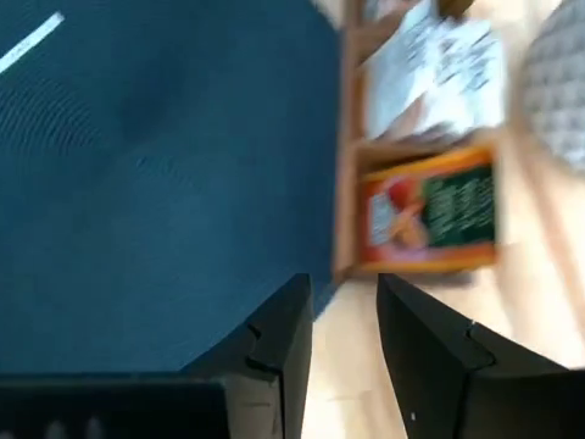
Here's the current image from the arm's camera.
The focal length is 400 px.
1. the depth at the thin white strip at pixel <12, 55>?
The camera is 319 mm from the thin white strip at pixel <12, 55>.
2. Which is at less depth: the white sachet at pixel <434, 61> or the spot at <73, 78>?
The nearer one is the white sachet at pixel <434, 61>.
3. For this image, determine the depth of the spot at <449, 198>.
209 mm, roughly.
